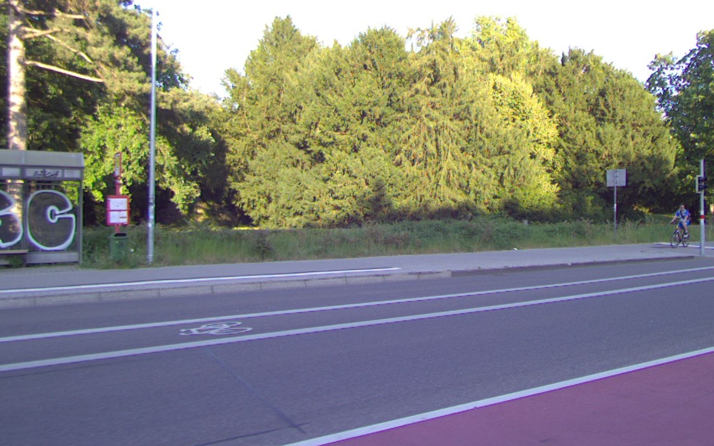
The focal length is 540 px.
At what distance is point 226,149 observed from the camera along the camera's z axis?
4829 centimetres

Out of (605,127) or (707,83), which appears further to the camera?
(707,83)

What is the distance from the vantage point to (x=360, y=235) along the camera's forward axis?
1923 centimetres

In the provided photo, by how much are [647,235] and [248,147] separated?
3283 cm

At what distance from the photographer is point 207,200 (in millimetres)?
70327

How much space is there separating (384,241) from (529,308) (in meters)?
11.0

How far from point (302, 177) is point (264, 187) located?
14.6 feet

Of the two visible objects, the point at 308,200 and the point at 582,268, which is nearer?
the point at 582,268

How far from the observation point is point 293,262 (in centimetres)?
1505

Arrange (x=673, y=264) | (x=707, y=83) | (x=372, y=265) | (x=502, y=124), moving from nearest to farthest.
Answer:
(x=372, y=265)
(x=673, y=264)
(x=502, y=124)
(x=707, y=83)

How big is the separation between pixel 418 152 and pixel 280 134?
12.8m

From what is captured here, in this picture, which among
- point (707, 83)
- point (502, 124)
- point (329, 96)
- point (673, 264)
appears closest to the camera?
point (673, 264)

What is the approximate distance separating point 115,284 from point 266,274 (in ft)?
10.1

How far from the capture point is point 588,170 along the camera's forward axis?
43.4 m

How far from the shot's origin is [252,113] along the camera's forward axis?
46308 millimetres

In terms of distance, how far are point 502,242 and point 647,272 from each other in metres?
8.19

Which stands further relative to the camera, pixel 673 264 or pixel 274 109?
pixel 274 109

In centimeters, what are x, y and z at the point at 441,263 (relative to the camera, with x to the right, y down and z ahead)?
(231, 105, 1470)

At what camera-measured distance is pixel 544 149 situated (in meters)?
43.9

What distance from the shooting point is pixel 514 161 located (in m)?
39.4

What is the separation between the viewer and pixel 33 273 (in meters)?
12.7

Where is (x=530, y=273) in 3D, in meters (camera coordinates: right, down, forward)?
(4.35, 1.21, 13.54)

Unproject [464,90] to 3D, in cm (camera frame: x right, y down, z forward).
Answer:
(819, -966, 4066)
